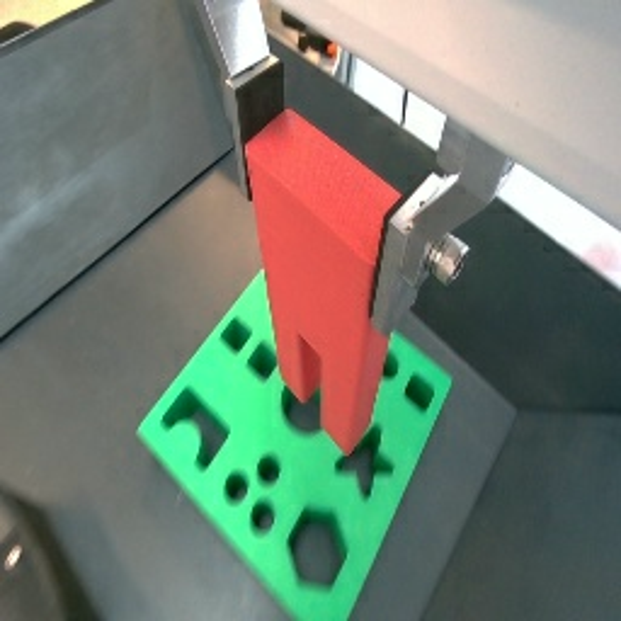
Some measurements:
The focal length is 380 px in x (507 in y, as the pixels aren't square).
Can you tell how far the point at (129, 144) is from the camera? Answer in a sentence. Relative to the camera, the point at (129, 144) sits at a depth of 52cm.
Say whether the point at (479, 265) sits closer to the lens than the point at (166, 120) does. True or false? true
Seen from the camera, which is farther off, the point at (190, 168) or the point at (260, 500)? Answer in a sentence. Between the point at (190, 168) and the point at (260, 500), the more distant from the lens is the point at (190, 168).
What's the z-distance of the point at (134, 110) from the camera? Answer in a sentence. From the lens, the point at (134, 110) is about 52cm away.
